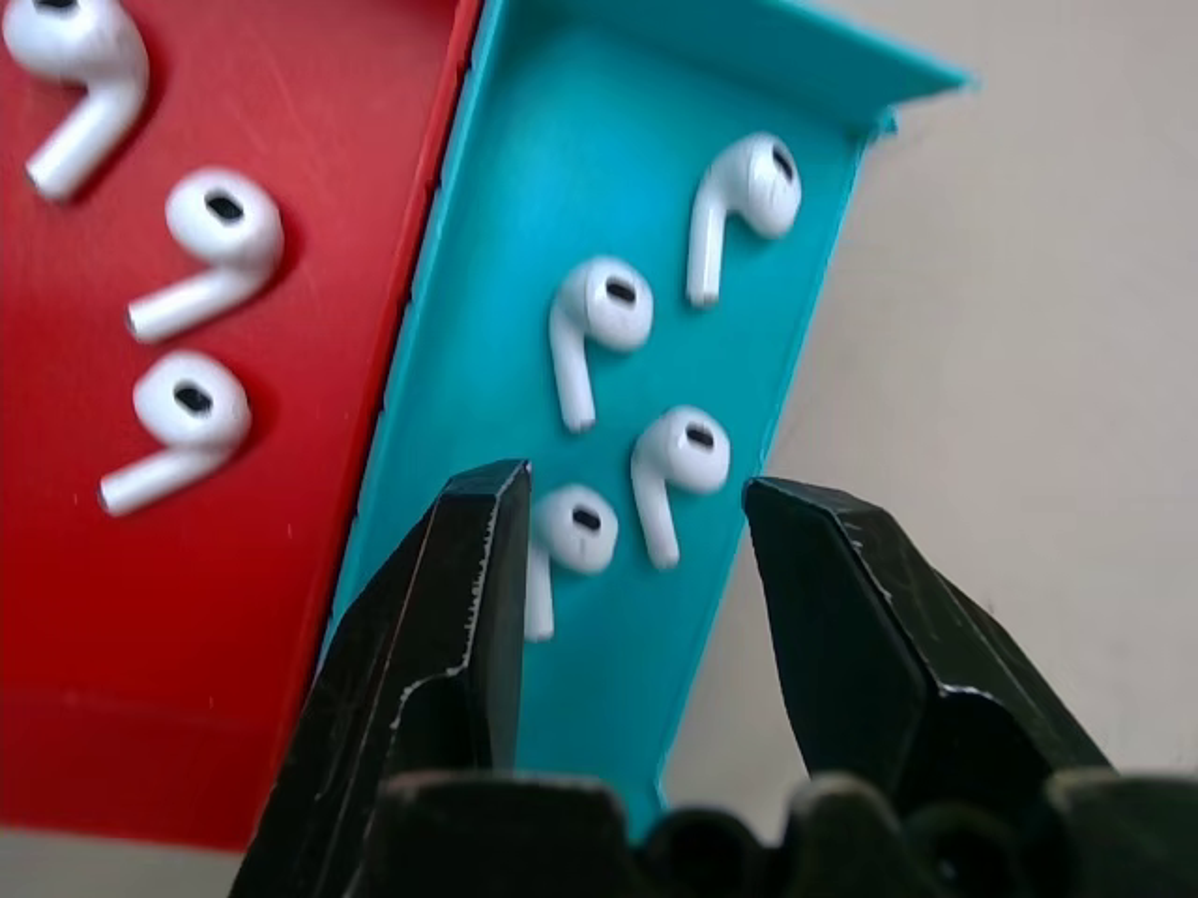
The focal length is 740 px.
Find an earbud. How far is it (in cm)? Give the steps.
Location: (221, 216)
Opposite edges: (188, 328), (242, 176)
Size in pixels = √((242 - 188)² + (328 - 176)²) = 161 px
Physical size ≈ 2.6 cm
Distance = focal length · physical size / size in pixels = 740 · 2.6 / 161 = 12.0 cm
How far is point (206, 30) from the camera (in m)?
0.113
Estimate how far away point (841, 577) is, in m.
0.075
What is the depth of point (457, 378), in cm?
12.9
